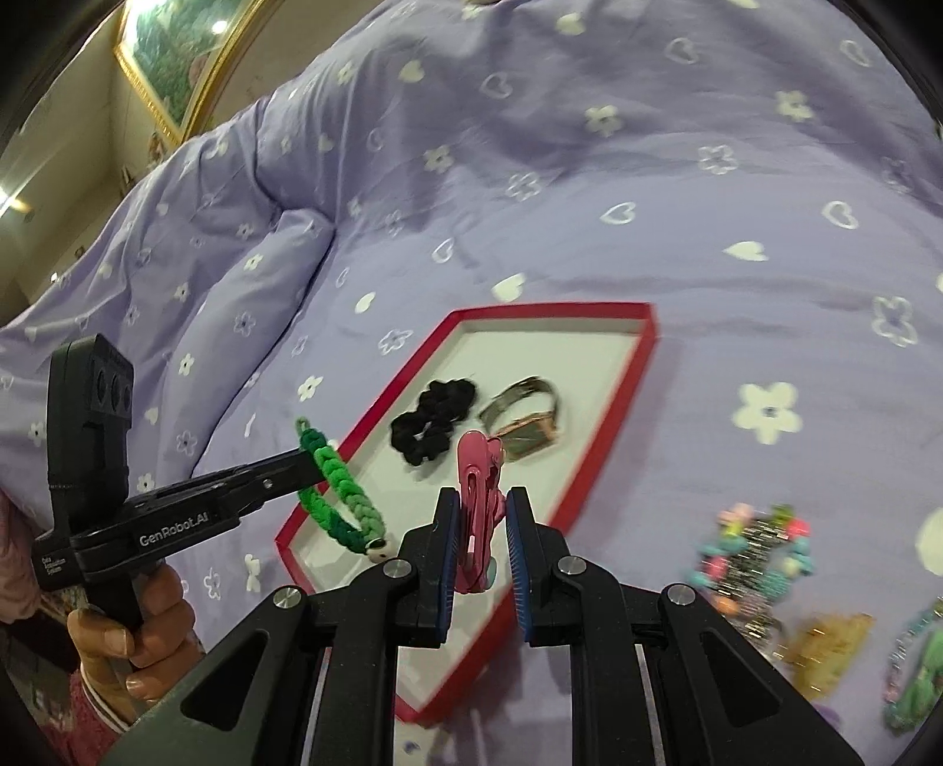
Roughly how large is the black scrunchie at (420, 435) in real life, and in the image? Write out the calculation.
Physical size: about 8.0 cm
Opposite edges: (401, 453), (473, 383)
Apparent size = sqrt((473 - 401)^2 + (453 - 383)^2) = 100 px
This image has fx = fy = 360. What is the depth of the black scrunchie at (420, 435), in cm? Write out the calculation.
Distance = focal length * physical size / apparent size = 360 * 8.0 / 100 = 28.8 cm
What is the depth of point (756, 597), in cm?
10.8
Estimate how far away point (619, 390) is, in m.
0.194
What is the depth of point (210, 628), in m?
0.273
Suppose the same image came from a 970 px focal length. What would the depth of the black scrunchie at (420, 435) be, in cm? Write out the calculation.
Distance = focal length * physical size / apparent size = 970 * 8.0 / 100 = 77.6 cm
